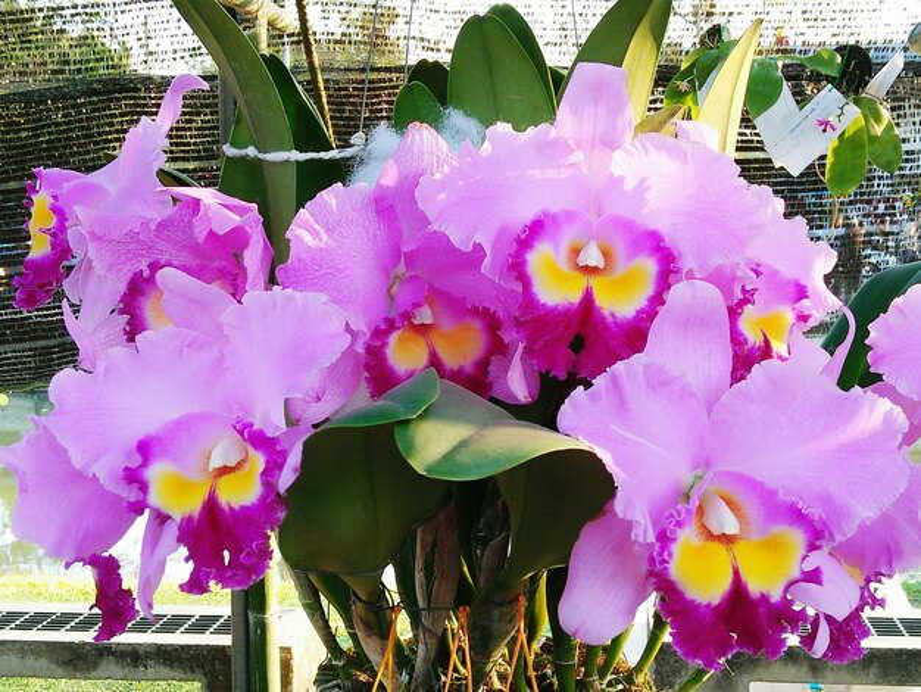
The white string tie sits 77.7 centimeters from the camera.
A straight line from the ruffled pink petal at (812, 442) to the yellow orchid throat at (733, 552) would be 6.1 centimeters long.
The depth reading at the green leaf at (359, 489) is 70.6 centimeters.
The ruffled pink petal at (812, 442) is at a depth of 68.2 centimeters.
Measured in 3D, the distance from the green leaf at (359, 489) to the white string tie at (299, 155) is 18.1 centimeters.
